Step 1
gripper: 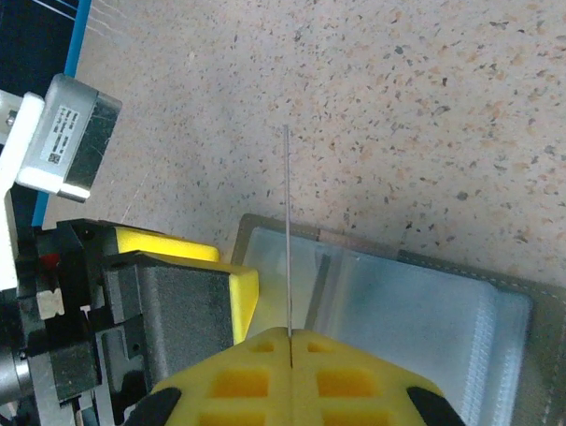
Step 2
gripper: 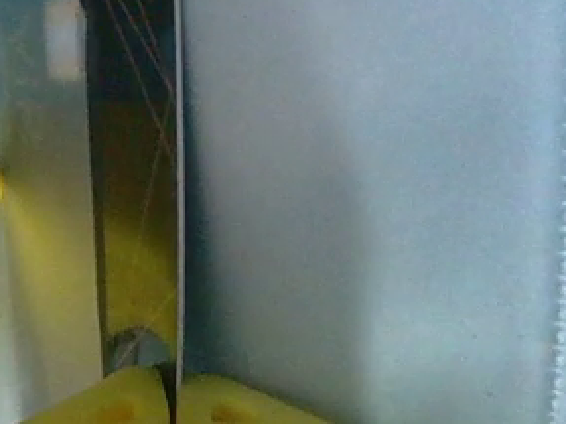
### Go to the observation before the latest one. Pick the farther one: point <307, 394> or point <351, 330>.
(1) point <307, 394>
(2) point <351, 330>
2

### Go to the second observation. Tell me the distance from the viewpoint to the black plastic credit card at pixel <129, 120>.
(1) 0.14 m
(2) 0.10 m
2

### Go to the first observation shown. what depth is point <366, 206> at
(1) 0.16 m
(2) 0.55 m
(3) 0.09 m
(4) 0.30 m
1

